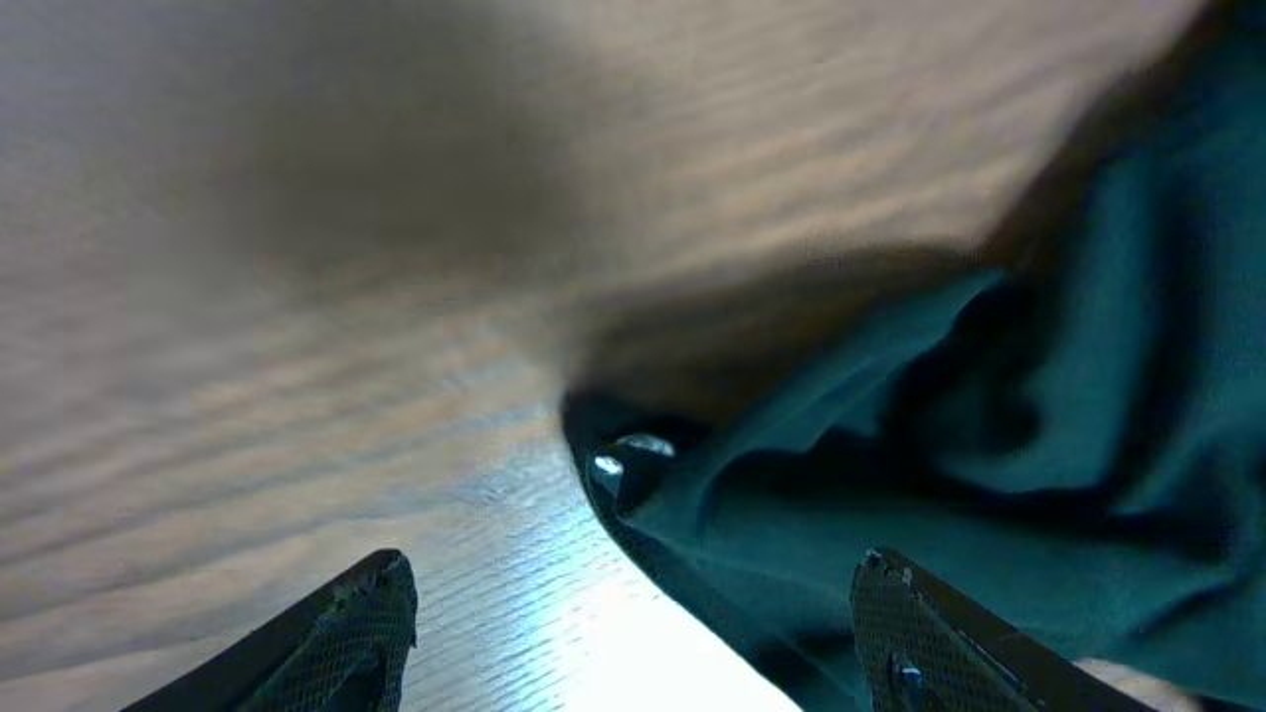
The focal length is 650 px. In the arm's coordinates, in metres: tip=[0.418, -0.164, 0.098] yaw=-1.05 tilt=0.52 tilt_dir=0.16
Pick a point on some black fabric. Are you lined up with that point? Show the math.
Black fabric: at (1017, 434)
Going straight down, the gripper lands at: (567, 475)
Gap right in the image ≈ 0.126 m
Gap up in the image ≈ 0.015 m
Image right, in the arm's axes = (cos(yaw), sin(yaw)) = (cos(-1.05), sin(-1.05)) = (0.498, -0.867)
Image up, in the arm's axes = (-sin(yaw), cos(yaw)) = (0.867, 0.498)
Move = gap right · image right + gap up · image up = 0.126 · (0.498, -0.867) + 0.015 · (0.867, 0.498) = (0.076, -0.102) m
Target = tip + move = (0.418, -0.164) + (0.076, -0.102) = (0.494, -0.266) m
Length of the move = √(0.076² + (-0.102)²) = 0.127 m
Lined up (within 0.02 m)? 0.127 ≥ 0.02, so no
